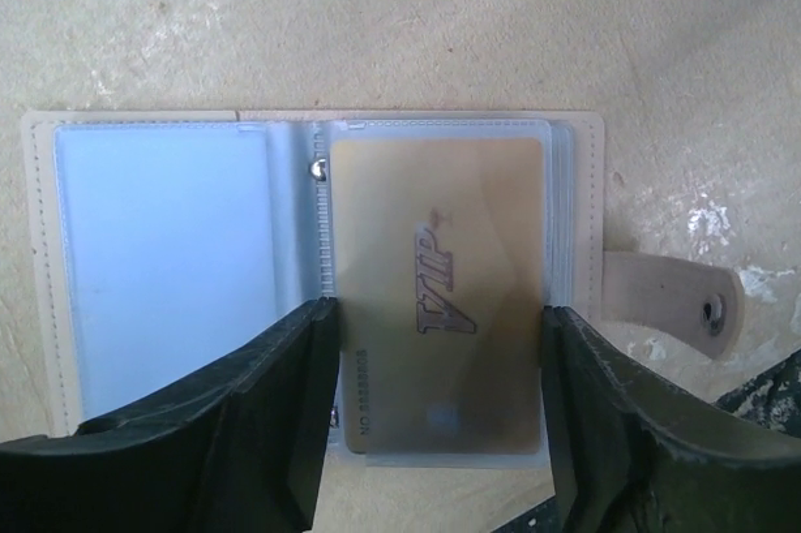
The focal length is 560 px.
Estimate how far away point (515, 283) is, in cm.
14.5
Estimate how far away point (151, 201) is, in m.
0.154
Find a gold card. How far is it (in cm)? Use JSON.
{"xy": [438, 261], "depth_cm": 14.5}
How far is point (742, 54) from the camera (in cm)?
16.3
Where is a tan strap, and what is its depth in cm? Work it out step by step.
Pixel: (673, 305)
Edges: (664, 332), (679, 258)
Span in pixels = √((679 - 664)² + (332 - 258)²) = 76 px
Physical span ≈ 2.2 cm
Depth = focal length · physical span / span in pixels = 560 · 2.2 / 76 = 16.2 cm
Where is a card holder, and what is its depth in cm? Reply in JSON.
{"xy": [163, 235], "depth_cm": 15.5}
